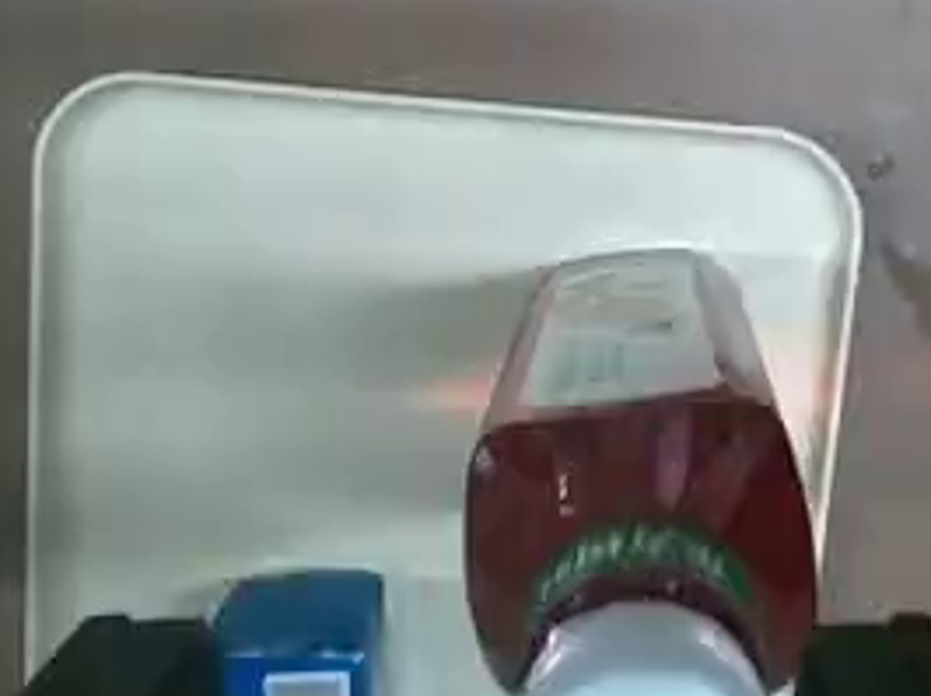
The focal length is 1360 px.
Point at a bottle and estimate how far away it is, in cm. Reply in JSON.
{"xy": [638, 526], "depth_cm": 24.7}
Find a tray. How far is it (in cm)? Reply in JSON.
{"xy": [281, 271], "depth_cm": 44.7}
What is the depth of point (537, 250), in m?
0.445
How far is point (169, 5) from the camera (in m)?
0.435
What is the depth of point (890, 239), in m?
0.445
